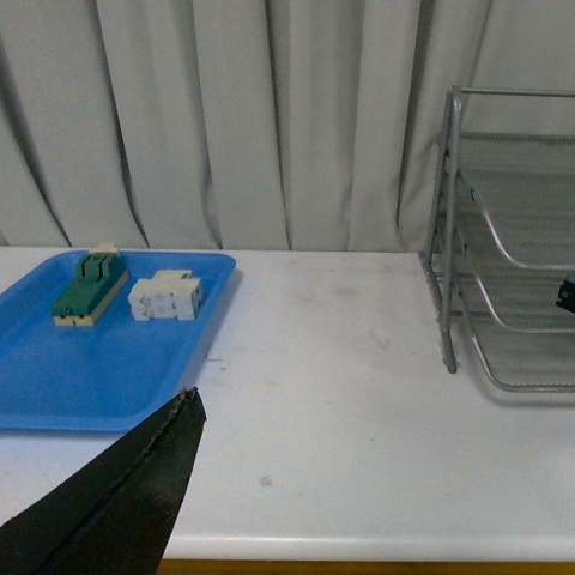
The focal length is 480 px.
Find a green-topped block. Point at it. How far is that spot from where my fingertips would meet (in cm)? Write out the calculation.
Where the fingertips would meet: at (387, 395), depth: about 10.2 cm
Green-topped block: at (89, 288), depth: about 58.5 cm
Forward = object depth - fingertip depth = 58.5 - 10.2 = 48.3 cm
Right of the fingertips: about -32.4 cm
Down from the fingertips: about -2.9 cm
Straight-line distance = sqrt(forward^2 + right^2 + down^2) = sqrt(48.3^2 + (-32.4)^2 + (-2.9)^2) = 58.2 cm
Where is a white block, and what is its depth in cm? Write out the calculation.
Position in the image: (168, 297)
Edges: (128, 294), (203, 294)
Apparent size = 203 - 128 = 75 px
True size: about 8.5 cm
Distance from the camera = focal length * true size / apparent size = 480 * 8.5 / 75 = 54.4 cm
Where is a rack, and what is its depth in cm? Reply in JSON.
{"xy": [448, 228], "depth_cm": 51.1}
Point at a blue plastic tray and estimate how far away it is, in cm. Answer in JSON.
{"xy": [35, 376], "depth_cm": 49.6}
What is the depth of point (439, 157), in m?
0.63
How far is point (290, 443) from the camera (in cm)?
42.4
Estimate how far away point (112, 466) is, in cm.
7.4
